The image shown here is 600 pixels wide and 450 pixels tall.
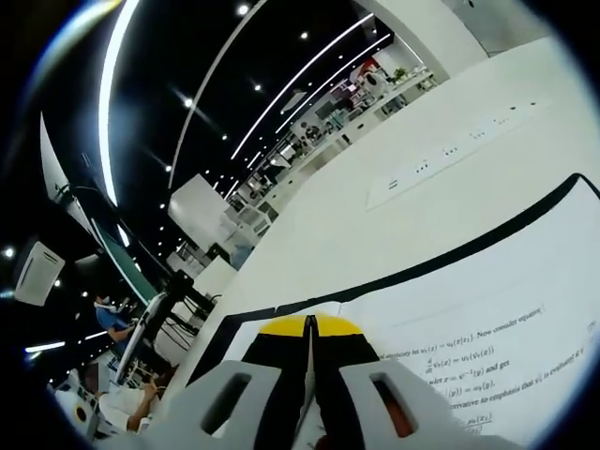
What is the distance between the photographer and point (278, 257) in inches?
13.94

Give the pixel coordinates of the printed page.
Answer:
(487, 328)

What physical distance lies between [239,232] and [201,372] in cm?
350.4

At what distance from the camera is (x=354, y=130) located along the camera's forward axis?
1.866 meters

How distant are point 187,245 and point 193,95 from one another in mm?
3675

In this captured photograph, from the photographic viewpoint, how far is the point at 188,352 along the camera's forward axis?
33.6cm

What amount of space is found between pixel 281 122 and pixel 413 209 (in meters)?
5.853

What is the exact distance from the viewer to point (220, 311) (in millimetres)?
380

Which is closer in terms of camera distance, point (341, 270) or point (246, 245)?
point (341, 270)

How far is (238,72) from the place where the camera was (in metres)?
2.754

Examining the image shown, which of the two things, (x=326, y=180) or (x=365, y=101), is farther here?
(x=365, y=101)

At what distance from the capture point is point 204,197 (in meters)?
4.228

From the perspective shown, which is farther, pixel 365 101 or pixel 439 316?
pixel 365 101

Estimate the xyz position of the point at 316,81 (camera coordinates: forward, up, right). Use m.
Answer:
(4.743, 4.455, 0.261)

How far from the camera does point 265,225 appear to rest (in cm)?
317.3

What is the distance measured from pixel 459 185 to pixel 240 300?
1.205 feet

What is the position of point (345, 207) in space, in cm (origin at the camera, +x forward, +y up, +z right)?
(29.0, 3.2, 5.6)

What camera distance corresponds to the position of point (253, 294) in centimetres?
30.7
